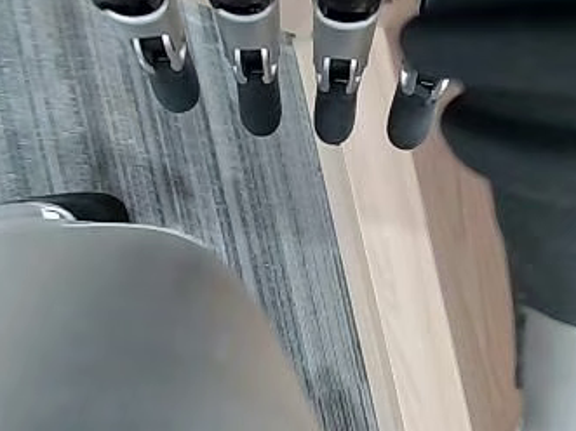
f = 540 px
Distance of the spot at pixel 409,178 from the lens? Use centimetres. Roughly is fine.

Roughly 71 centimetres

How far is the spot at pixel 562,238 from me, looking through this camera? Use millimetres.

Roughly 60 millimetres

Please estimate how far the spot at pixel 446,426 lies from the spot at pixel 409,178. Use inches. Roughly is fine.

Roughly 13 inches

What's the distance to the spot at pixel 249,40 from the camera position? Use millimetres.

Roughly 149 millimetres

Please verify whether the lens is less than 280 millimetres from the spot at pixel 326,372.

No

